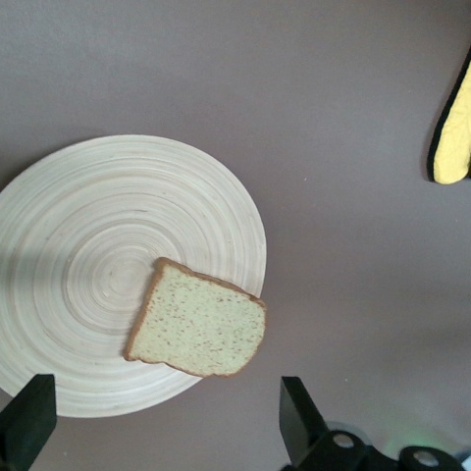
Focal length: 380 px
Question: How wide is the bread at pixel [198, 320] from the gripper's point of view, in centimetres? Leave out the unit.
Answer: 14.1

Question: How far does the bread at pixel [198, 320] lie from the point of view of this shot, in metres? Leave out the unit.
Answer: 0.411

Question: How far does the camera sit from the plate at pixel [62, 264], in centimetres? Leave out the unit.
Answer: 36.0

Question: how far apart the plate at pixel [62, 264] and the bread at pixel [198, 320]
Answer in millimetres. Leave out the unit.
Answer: 153

